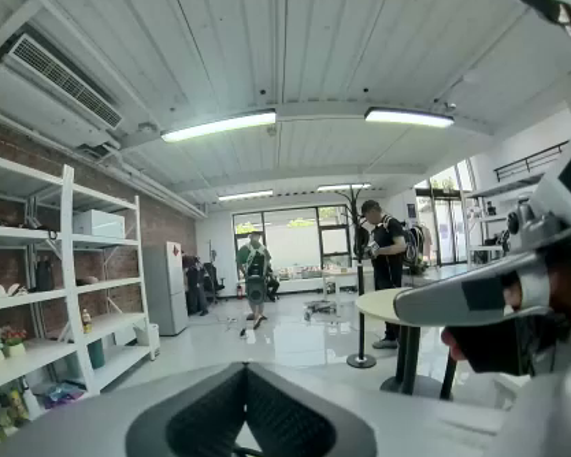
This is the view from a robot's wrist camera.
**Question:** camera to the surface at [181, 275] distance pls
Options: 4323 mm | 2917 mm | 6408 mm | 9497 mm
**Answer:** 2917 mm

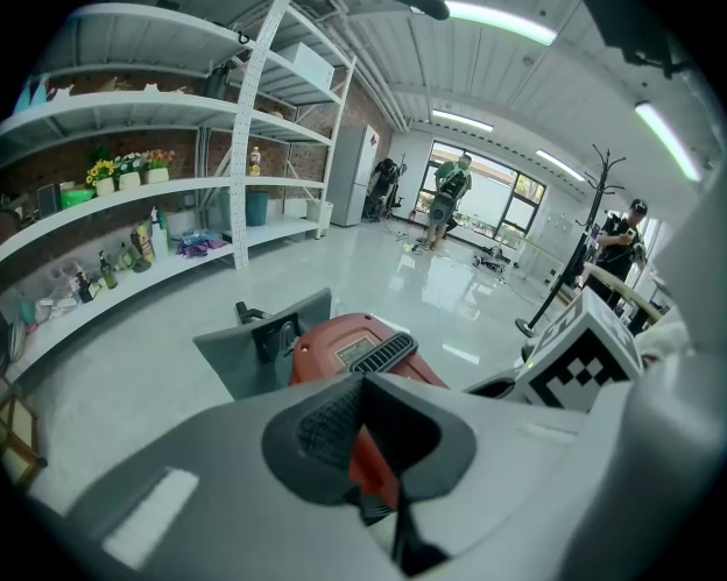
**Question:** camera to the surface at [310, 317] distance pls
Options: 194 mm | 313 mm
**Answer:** 313 mm

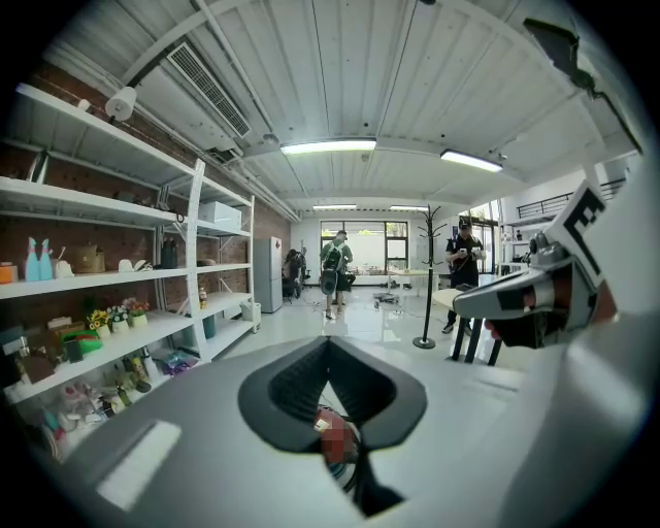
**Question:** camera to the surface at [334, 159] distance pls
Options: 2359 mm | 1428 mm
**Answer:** 2359 mm

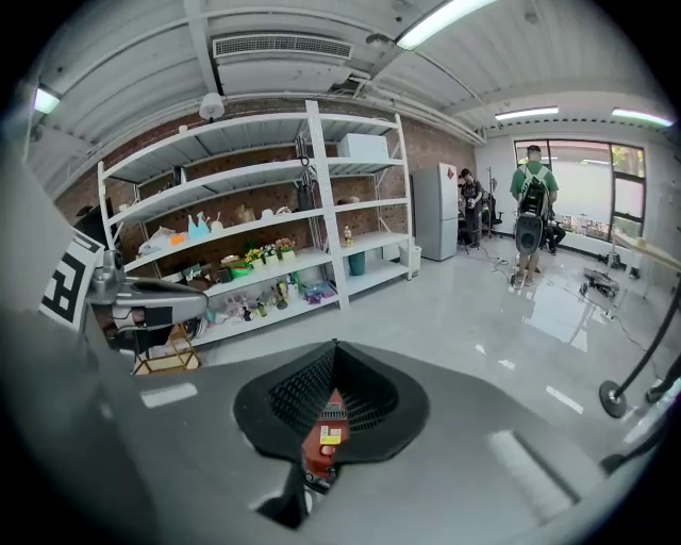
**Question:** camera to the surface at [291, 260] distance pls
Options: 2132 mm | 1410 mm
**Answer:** 1410 mm

